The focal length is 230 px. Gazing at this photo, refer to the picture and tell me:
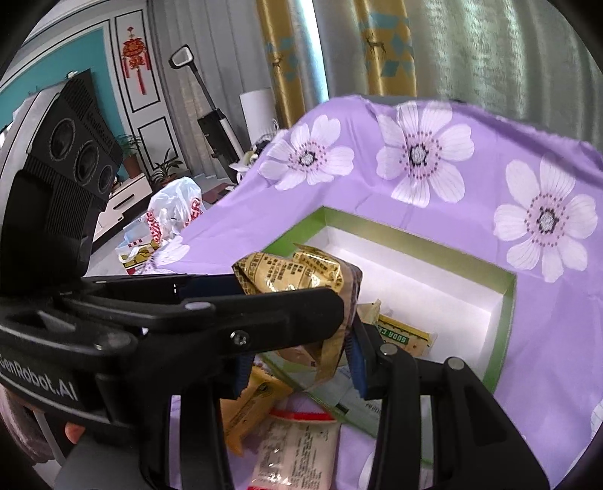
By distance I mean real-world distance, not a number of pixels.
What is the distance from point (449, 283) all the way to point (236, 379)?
258 millimetres

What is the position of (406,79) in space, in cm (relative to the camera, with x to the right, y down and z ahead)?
(39.2, -63.1, 64.4)

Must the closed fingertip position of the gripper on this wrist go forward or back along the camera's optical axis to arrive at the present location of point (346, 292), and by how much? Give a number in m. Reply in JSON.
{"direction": "back", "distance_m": 0.042}

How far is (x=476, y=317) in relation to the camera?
206 millimetres

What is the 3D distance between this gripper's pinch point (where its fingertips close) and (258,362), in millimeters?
142

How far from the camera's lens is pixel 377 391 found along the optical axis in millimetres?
61

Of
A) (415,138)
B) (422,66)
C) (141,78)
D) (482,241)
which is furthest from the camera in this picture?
(141,78)

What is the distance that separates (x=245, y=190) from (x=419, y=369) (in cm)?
52.7

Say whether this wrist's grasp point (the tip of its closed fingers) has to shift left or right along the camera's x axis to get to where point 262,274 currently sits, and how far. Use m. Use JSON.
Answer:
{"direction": "left", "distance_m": 0.018}

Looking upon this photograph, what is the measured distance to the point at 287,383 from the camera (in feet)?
0.623

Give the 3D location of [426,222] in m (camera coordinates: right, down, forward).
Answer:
(0.218, -0.042, 0.367)

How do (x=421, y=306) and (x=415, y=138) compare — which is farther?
(x=415, y=138)

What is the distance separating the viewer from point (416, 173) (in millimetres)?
413

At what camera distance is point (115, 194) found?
4.693 ft

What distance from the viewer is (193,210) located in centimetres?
74.6

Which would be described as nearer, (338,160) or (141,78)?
(338,160)

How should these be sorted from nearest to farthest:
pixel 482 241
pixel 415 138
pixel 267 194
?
pixel 482 241
pixel 415 138
pixel 267 194

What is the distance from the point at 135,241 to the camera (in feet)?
2.367

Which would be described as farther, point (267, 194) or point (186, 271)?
point (267, 194)

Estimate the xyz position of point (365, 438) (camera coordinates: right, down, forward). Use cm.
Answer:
(5.5, 17.0, 14.5)

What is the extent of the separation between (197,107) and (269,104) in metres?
0.976

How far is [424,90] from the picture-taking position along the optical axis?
24.93 inches

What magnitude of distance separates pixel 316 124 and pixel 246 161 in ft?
0.895

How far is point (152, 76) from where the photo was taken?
1415mm

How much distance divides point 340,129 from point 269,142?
0.274m

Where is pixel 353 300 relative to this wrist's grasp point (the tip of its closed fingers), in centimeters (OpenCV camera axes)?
(1.9, -1.5, -4.0)

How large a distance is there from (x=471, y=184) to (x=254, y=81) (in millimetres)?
1231
